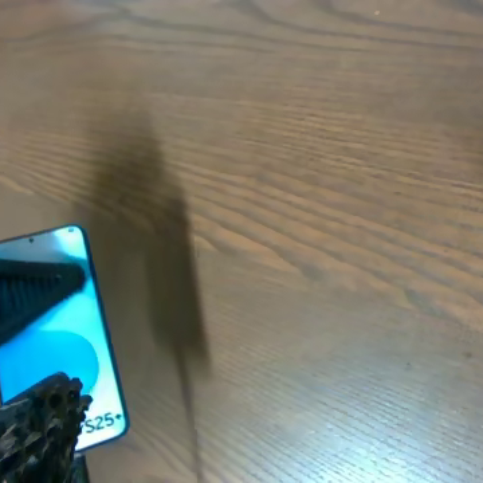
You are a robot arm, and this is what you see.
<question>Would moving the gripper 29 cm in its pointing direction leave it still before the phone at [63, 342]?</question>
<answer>No.</answer>
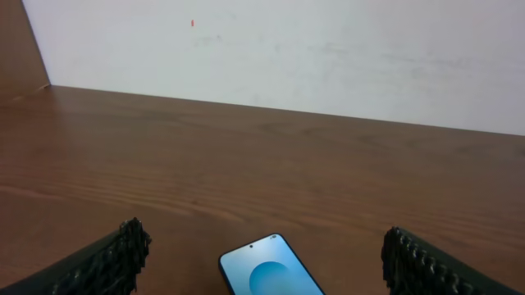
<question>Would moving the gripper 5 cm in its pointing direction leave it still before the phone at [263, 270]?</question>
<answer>Yes.</answer>
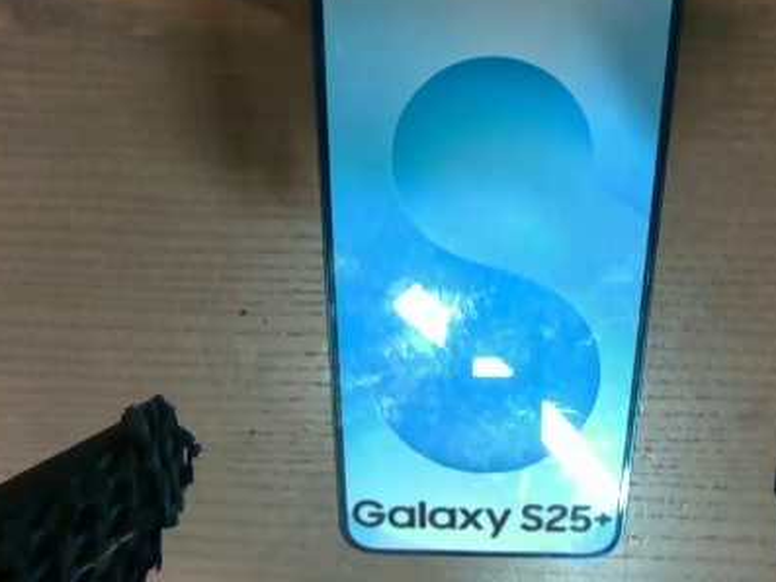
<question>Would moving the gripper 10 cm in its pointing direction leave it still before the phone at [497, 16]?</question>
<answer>No.</answer>
